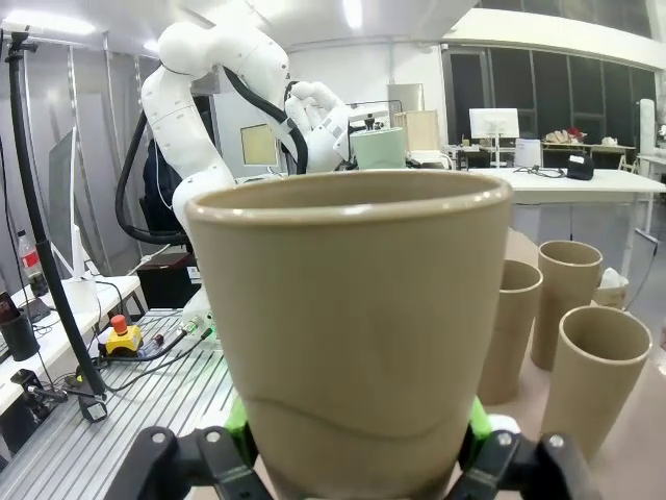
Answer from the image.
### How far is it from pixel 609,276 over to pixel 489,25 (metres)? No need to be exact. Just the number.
4.63

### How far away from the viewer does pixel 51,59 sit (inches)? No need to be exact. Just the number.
97

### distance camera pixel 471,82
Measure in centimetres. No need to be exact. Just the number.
513

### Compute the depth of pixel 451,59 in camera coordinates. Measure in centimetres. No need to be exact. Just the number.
504

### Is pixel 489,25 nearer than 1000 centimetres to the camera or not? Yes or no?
yes

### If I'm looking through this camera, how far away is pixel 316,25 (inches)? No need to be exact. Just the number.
173

